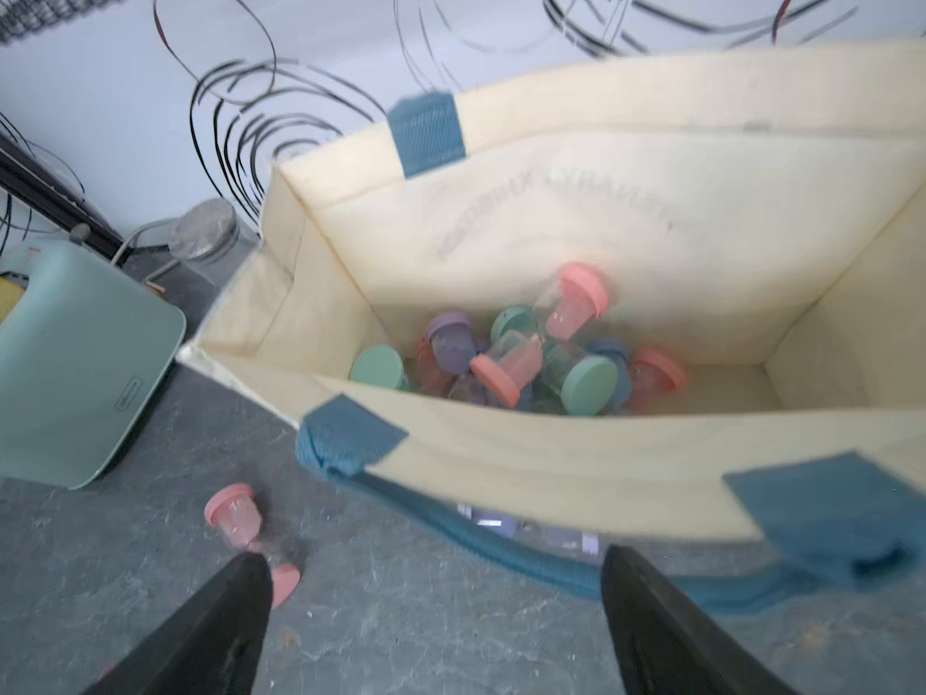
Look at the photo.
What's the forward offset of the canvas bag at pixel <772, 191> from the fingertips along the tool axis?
around 136 mm

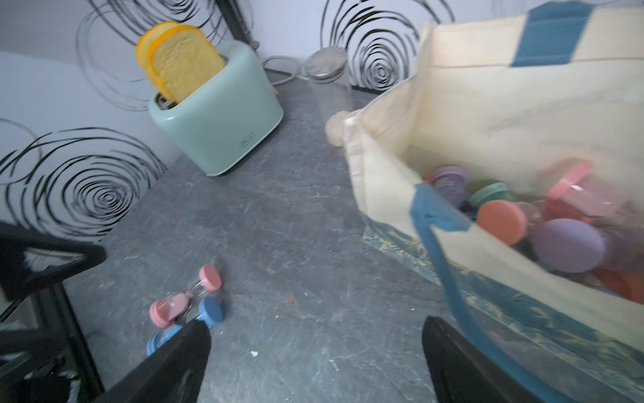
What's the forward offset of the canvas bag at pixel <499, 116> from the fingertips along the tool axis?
around 171 mm

